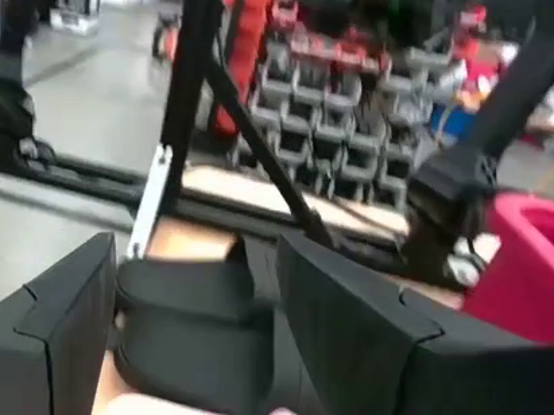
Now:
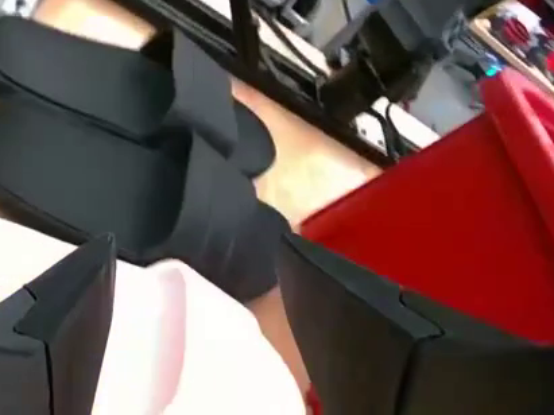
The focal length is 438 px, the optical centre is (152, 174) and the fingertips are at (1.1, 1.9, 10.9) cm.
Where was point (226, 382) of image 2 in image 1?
out of view
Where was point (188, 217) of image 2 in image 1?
[281, 373]
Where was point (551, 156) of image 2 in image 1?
[546, 256]
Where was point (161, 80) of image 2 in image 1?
[244, 275]
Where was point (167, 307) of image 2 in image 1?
out of view
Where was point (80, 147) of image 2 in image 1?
[194, 339]
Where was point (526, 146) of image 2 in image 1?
[529, 253]
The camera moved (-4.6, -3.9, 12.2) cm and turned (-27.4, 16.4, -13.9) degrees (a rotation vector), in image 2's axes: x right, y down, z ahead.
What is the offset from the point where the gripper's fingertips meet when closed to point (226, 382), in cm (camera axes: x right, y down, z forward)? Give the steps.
In image 1: out of view, so can't triangulate
Depth: about 22.3 cm
Right of the camera = (x - centre x) * depth / focal length = (226 - 152) * 22.3 / 438 = 3.8 cm
Down from the camera = (y - centre y) * depth / focal length = (382 - 174) * 22.3 / 438 = 10.6 cm
Offset = (right, down, depth) - fingertips = (3.8, 10.6, 22.3) - (1.1, 1.9, 10.9) = (2.7, 8.7, 11.4) cm
Between the fingers? no
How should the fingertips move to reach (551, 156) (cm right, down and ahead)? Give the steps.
In image 1: (546, 256)
Lens distortion: small
Without the rotation = (546, 256) rotated by (27.4, -16.4, 13.9) degrees = (357, 111)
Disparity in x = 357 - 551 = -194 px
Pixels from centre = 357 - 152 = 205 px
Depth = (focal length * move right - pixels from centre * move ahead) / disparity = (438 * (-4.6) - 205 * 12.2) / (-194) = (-2014.8 - 2501) / (-194) = -4515.8 / (-194) = 23.3 cm
Right of the camera: about 21.6 cm
Down from the camera: about -0.9 cm
Offset = (right, down, depth) - fingertips = (21.6, -0.9, 23.3) - (1.1, 1.9, 10.9) = (20.5, -2.8, 12.4) cm
Between the fingers? no
